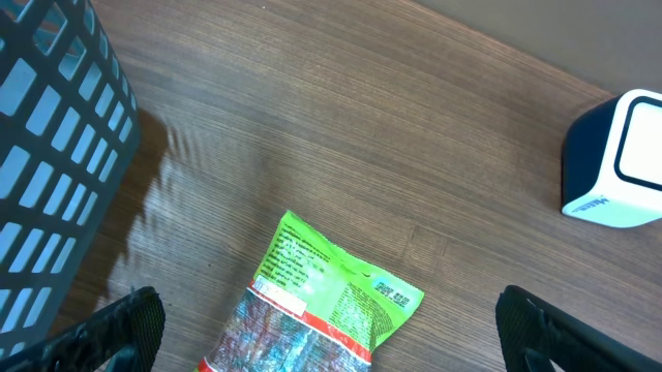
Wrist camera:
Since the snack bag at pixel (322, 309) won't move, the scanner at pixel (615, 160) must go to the left in the image to meet it.
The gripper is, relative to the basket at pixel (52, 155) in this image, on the right.
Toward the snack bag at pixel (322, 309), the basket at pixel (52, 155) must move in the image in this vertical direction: down.
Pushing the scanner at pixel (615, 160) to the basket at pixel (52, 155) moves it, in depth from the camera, closer
